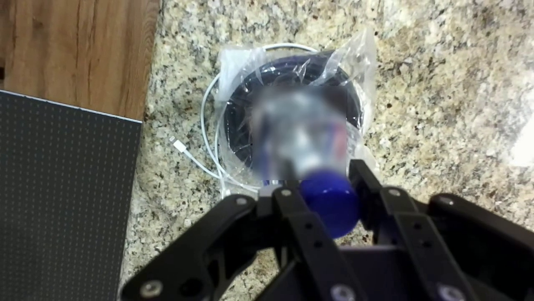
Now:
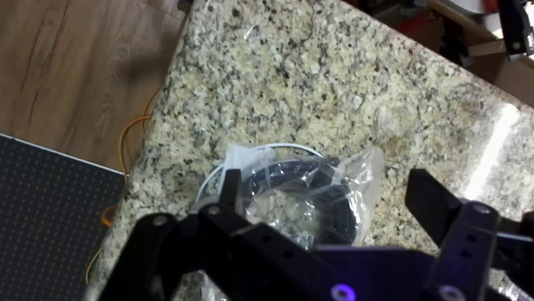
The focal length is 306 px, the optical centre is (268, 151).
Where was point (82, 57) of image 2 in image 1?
[120, 24]
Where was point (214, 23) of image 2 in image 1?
out of view
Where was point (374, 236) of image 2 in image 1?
[389, 138]
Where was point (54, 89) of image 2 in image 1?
[103, 58]
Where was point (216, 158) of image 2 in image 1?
[217, 73]
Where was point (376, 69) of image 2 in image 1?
out of view
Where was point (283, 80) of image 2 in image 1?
out of view
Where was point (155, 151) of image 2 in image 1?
[162, 73]
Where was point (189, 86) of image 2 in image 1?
[180, 4]
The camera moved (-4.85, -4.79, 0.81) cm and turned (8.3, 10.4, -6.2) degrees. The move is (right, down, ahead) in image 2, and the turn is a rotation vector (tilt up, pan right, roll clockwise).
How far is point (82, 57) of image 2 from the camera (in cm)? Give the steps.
In image 1: (120, 24)
Lens distortion: small
Without the rotation = (120, 24) rotated by (-8.3, -10.4, 6.2) degrees = (69, 44)
Disparity in x = 69 - 82 = -13 px
Pixels from centre = 69 - 268 = -199 px
Depth = (focal length · move right - pixels from centre · move ahead) / disparity = (306 · (-4.85) - (-199) · 0.81) / (-13) = (-1484.1 - (-161.19)) / (-13) = -1322.91 / (-13) = 101.8 cm
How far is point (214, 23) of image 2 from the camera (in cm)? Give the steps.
In image 1: out of view, so can't triangulate
Depth by eye ≈ 27.1 cm
